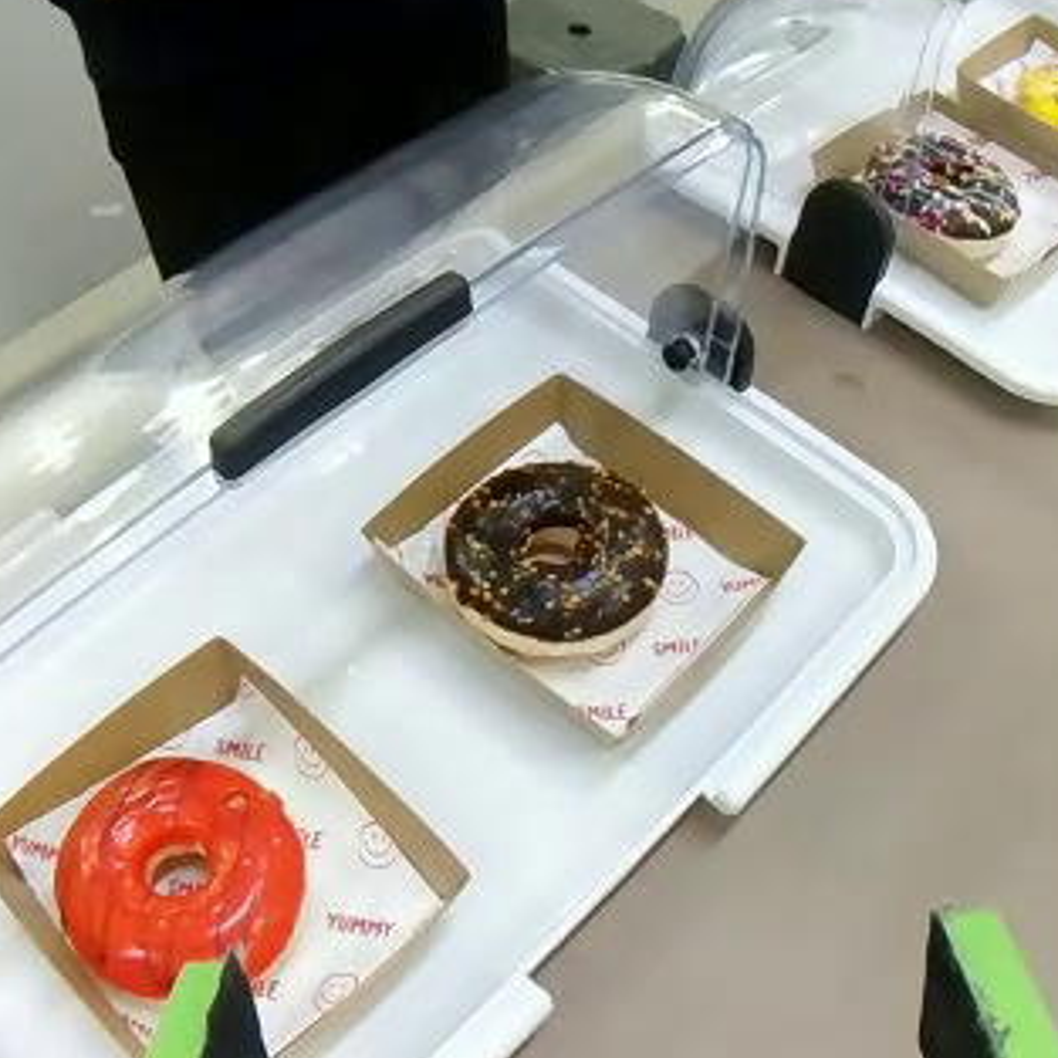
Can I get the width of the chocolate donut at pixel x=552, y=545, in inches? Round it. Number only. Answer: 4
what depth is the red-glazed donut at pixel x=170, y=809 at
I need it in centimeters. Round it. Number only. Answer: 42
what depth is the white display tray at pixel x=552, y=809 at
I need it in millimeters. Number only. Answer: 470
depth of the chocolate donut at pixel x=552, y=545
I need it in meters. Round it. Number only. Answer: 0.50
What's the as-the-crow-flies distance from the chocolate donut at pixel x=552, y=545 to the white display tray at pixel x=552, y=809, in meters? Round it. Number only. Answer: 0.11
